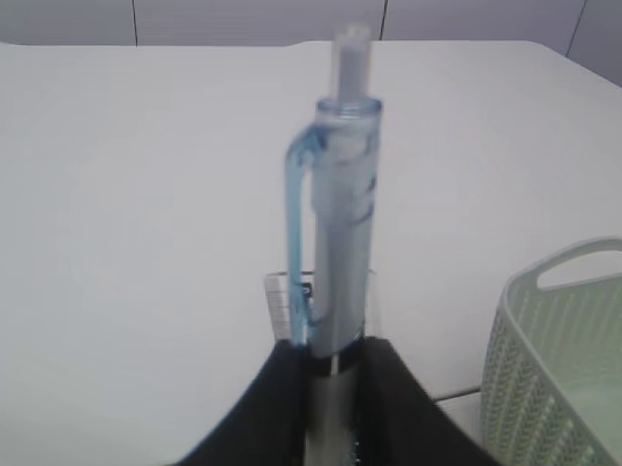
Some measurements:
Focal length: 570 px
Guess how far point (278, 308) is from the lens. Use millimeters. The camera is 357 millimeters from point (278, 308).
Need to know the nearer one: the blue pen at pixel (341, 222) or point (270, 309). The blue pen at pixel (341, 222) sits closer.
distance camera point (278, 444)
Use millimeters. 80 millimeters.
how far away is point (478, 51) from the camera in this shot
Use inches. Point (478, 51) sits about 32.5 inches away.
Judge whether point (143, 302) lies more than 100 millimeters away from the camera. yes
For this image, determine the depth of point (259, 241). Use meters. About 0.410 meters.
